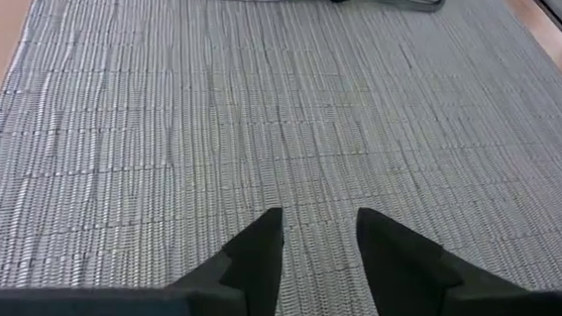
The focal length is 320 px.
Question: Find the distance between the mat at pixel [269, 113] and the camera. Give it in inches.
Answer: Close to 6.6 inches.

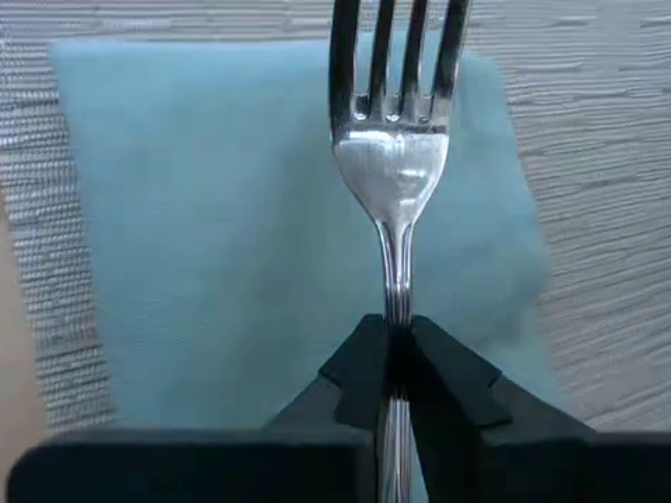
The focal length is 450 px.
Question: Find the distance between the teal napkin at pixel [182, 222] and the camera. Give it in inches.
Answer: Close to 5.0 inches.

